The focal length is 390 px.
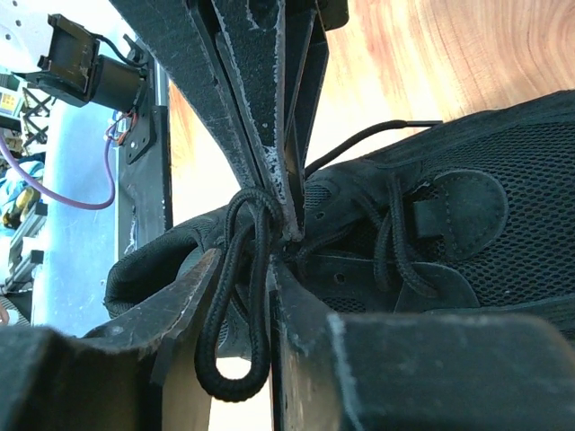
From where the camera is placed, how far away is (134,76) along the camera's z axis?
492 mm

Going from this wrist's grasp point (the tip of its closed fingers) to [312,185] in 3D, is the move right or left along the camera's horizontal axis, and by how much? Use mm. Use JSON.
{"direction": "right", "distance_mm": 28}

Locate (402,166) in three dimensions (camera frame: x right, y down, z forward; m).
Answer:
(0.043, -0.019, 0.150)

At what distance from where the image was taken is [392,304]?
135mm

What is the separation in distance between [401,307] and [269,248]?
0.163ft

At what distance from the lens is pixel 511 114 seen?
0.14m

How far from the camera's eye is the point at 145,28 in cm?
9.9

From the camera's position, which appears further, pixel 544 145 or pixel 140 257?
pixel 140 257

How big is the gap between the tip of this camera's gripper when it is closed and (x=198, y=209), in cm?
24.0

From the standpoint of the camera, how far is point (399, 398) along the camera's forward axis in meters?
0.03

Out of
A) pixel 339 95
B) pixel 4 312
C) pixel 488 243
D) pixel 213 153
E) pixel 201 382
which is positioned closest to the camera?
pixel 201 382

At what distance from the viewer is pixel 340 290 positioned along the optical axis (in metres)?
0.14

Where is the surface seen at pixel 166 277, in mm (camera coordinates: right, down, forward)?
(-75, 39, 235)

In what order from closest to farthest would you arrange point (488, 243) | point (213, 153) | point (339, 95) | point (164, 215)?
point (488, 243) < point (339, 95) < point (213, 153) < point (164, 215)

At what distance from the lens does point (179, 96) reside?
1.471 feet

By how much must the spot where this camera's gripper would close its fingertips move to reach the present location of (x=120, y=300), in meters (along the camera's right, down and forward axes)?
(-0.076, 0.031, 0.061)

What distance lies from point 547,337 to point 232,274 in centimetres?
9.4

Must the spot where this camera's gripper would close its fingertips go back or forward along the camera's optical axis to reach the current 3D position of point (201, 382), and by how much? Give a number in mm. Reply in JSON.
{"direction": "back", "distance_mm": 54}

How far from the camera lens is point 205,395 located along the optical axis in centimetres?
10.4

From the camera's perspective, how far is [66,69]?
1.368 ft

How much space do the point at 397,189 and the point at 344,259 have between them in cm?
3.1

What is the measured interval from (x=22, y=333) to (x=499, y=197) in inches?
4.91

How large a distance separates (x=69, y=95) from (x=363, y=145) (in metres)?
0.38

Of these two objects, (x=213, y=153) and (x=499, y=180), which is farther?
(x=213, y=153)

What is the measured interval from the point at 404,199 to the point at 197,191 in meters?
0.28

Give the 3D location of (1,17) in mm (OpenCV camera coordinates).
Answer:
(-276, -191, 347)

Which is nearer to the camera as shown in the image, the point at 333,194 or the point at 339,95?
the point at 333,194
